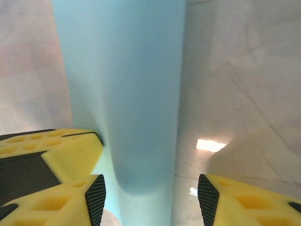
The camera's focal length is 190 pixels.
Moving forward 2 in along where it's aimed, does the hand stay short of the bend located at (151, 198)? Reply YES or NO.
NO

